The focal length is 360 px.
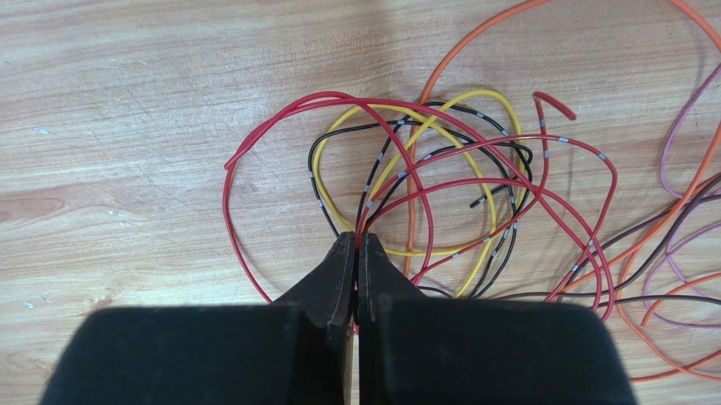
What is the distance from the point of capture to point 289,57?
0.422 feet

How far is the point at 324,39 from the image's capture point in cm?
12.6

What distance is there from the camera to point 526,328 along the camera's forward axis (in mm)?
33

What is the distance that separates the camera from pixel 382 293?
85mm

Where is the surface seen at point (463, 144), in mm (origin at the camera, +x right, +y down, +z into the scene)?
(42, -22, 142)

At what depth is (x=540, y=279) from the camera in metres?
0.176

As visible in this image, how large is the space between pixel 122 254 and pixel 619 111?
0.726 ft

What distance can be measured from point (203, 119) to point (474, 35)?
0.104 metres

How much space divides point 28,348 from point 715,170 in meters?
0.349

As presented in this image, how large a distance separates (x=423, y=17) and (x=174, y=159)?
11.0 cm

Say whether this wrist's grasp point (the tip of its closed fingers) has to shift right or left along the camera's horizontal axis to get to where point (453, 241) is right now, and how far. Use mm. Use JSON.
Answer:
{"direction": "right", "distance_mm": 45}

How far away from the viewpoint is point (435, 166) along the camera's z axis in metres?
0.148

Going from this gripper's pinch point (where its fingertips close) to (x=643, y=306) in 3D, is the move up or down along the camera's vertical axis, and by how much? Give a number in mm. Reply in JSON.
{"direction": "down", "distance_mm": 37}

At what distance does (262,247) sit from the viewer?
168 mm

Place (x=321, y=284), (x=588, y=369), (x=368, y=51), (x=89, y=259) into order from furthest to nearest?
(x=89, y=259) > (x=368, y=51) > (x=321, y=284) > (x=588, y=369)

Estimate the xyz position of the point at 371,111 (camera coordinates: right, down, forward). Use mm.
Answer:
(6, -32, 129)

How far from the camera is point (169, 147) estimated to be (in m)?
0.145

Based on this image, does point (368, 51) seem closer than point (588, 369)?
No

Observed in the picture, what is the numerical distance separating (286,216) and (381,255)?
0.194 feet

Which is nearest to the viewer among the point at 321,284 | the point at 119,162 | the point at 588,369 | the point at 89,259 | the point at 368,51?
the point at 588,369

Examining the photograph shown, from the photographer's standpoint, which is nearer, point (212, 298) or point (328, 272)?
point (328, 272)

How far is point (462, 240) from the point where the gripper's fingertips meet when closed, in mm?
51

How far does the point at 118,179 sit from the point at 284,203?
0.070 metres

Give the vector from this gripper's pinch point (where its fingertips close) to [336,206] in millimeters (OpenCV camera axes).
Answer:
(-8, -15, 8)

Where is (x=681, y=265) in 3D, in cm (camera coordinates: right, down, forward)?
(15.5, 3.0, 17.1)

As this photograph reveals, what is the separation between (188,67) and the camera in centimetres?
13.0

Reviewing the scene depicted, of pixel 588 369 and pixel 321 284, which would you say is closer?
pixel 588 369
